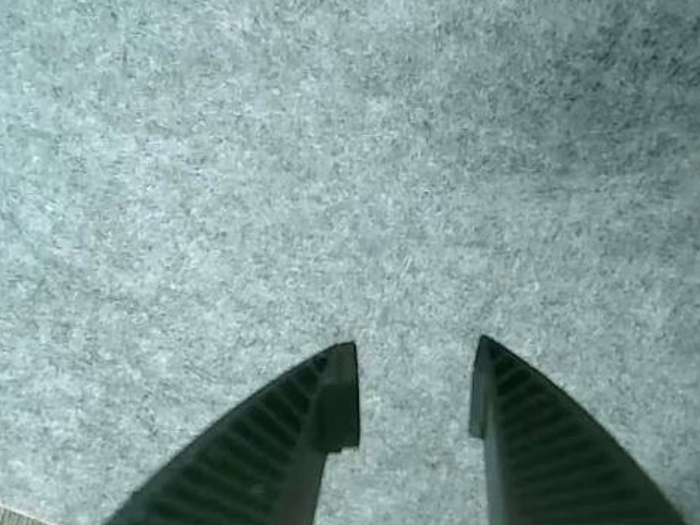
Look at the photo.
What's the distance to the spot at pixel (45,398) from the camera position? around 0.26 m
In this picture, how far from the camera is the spot at pixel (204,178)? around 0.22 m
Guess how far the spot at pixel (548,418) is from the lens. around 0.11 m
From where the camera stands, is the spot at pixel (51,515) or the spot at pixel (335,8) closer? the spot at pixel (335,8)
How much distance separates the camera from the spot at pixel (244,201)? around 0.22 m
Give me the depth of the spot at pixel (141,240). around 0.23 m
Please give distance of the spot at pixel (51,515) from the spot at pixel (244,201). around 0.15 m
